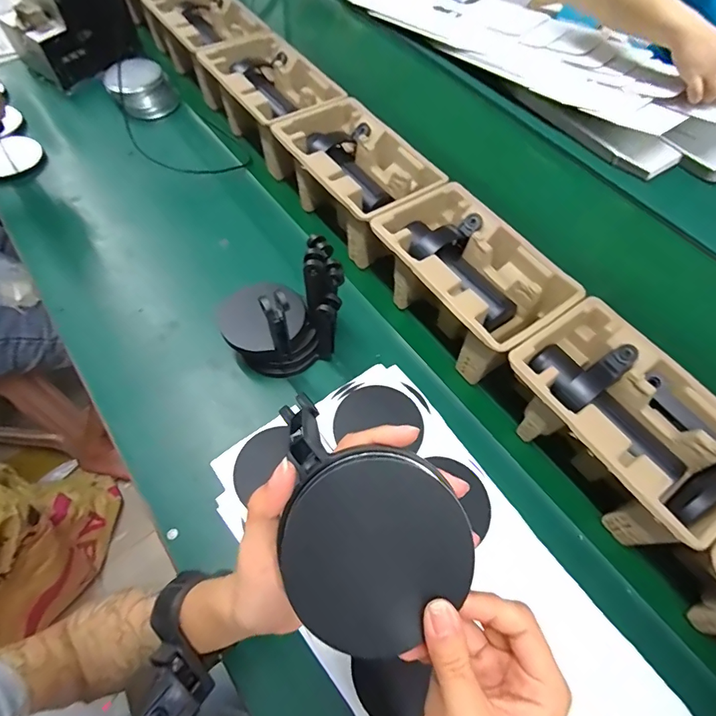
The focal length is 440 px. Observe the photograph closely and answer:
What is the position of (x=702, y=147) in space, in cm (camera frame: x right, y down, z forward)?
(57.4, -35.0, 73.2)

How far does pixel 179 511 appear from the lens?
452mm

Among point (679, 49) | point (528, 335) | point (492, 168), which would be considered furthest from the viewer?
point (492, 168)

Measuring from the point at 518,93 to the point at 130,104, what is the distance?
0.69 m

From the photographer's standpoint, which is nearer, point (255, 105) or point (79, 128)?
point (255, 105)

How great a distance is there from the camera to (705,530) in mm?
372

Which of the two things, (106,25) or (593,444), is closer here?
(593,444)

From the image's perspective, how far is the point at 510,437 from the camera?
52.7 centimetres

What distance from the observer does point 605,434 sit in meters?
0.41

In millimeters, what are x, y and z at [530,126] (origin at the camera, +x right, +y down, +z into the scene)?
(346, -463, 881)

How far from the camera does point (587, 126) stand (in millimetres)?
808

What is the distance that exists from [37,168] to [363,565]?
31.52 inches

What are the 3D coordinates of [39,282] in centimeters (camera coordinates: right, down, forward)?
(-42.7, -10.2, 58.9)

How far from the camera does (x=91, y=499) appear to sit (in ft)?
3.31

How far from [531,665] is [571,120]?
2.944 ft

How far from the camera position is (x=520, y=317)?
530 millimetres

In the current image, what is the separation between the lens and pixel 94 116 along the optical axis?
0.77m

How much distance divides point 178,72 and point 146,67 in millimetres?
130

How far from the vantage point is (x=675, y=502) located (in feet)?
1.38

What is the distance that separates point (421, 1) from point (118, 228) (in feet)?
2.86

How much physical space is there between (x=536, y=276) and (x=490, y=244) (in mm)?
69

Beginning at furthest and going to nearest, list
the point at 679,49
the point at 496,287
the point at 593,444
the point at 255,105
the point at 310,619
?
the point at 679,49
the point at 255,105
the point at 496,287
the point at 593,444
the point at 310,619

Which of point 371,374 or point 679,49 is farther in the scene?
point 679,49
